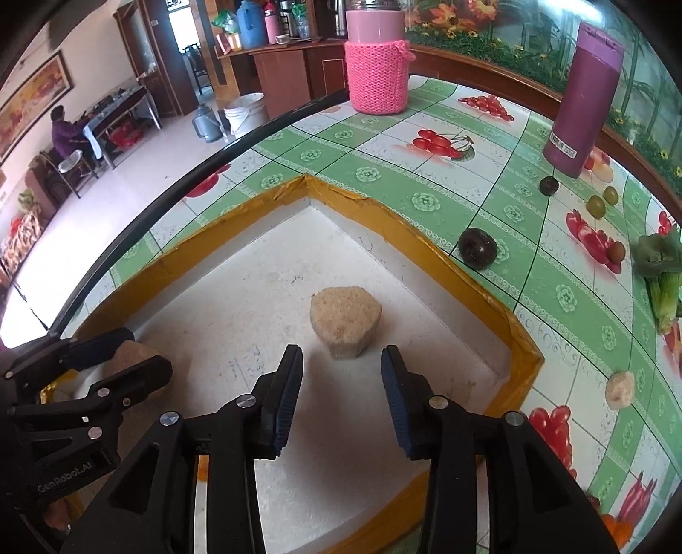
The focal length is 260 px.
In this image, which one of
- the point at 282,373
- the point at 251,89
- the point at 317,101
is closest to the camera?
the point at 282,373

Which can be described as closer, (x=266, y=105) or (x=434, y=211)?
(x=434, y=211)

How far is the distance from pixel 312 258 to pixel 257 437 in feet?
0.409

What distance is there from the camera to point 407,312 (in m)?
0.148

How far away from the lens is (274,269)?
0.171 metres

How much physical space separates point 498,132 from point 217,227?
1.164ft

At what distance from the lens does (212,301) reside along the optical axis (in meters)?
0.162

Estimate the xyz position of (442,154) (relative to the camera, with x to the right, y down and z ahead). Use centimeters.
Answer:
(10.6, -13.4, 23.0)

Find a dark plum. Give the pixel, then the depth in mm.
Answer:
[478,248], 149 mm

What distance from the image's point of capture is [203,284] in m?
0.169

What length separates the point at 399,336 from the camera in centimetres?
14.2

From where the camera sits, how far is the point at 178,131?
2191 millimetres

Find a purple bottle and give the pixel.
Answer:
(586, 98)

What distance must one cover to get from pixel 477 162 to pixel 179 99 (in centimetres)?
383.1

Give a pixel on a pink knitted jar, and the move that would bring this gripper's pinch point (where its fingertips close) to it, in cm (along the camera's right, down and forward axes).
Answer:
[377,64], offset (4.3, -28.5, 8.7)

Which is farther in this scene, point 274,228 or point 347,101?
point 347,101

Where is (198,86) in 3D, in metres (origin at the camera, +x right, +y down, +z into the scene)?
(-2.201, -3.119, 2.788)

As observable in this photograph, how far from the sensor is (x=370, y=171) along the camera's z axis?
218 mm

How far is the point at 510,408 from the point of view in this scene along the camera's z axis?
8.1 centimetres

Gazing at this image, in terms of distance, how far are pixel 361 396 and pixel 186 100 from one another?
3.960 m
